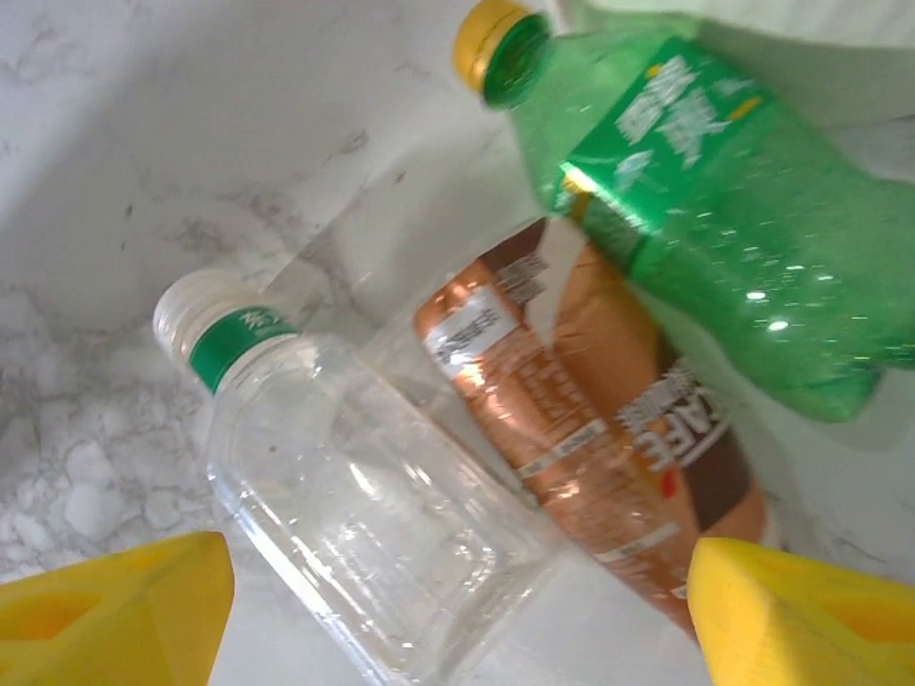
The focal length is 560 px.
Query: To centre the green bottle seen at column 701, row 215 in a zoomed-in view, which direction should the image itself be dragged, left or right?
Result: left
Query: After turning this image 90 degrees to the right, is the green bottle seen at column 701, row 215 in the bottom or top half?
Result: bottom
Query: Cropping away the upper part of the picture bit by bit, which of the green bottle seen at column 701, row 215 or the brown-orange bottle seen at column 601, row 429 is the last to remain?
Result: the brown-orange bottle
